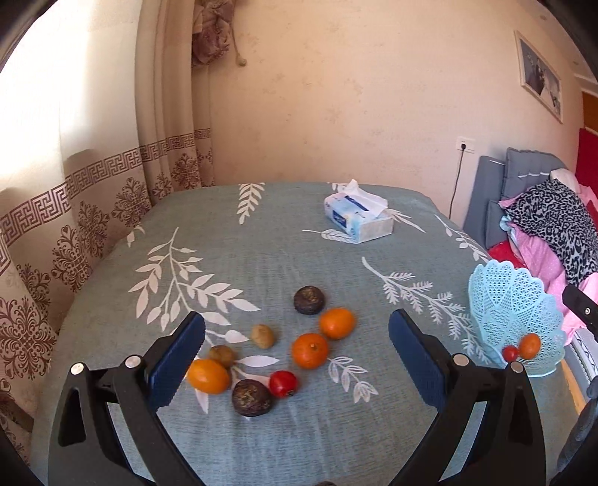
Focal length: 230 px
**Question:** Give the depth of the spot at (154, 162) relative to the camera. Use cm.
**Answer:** 52.6 centimetres from the camera.

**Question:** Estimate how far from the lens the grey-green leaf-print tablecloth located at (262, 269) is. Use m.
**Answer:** The camera is 0.352 metres from the grey-green leaf-print tablecloth located at (262, 269).

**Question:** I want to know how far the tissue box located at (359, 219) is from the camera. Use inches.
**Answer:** Looks like 15.8 inches.

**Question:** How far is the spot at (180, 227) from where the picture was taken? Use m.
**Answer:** I'd estimate 0.446 metres.

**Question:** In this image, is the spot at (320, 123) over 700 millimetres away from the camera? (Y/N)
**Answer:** Y

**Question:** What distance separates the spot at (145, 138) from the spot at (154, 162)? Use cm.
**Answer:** roughly 7.7 centimetres

